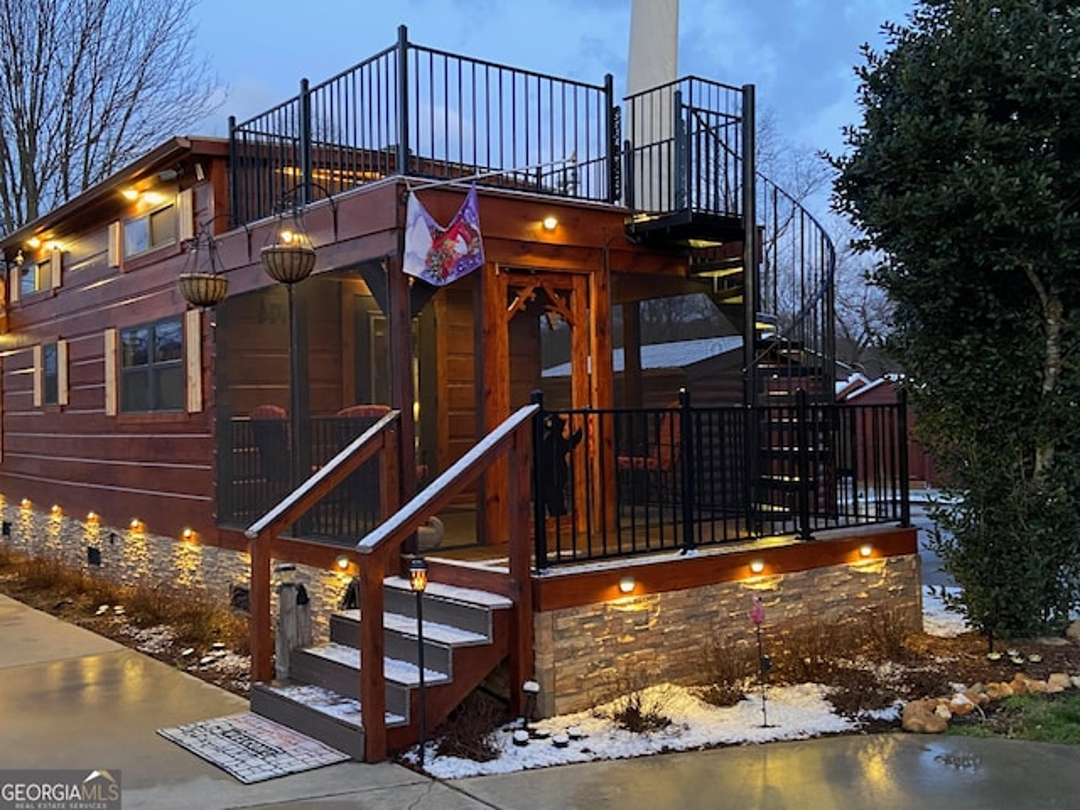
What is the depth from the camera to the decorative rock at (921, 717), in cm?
545.7
